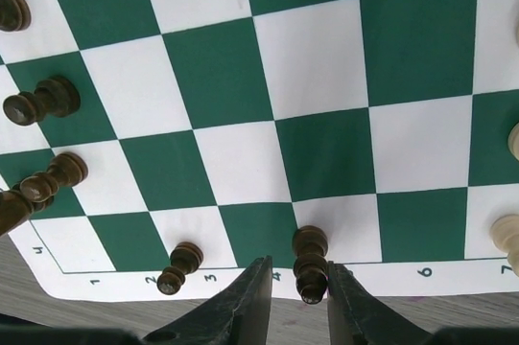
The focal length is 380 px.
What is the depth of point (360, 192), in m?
0.16
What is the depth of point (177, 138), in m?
0.16
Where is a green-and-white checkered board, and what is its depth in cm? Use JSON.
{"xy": [242, 120], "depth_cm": 15.2}
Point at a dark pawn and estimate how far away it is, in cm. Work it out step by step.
Position in the image: (55, 98)
Edge pixels: (7, 115), (76, 90)
Size in the image = √((76 - 7)² + (115 - 90)²) = 73 px
Actual size ≈ 2.8 cm
Distance from the camera = focal length × actual size / size in the image = 380 × 2.8 / 73 = 14.6 cm
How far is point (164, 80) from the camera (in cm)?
14.9
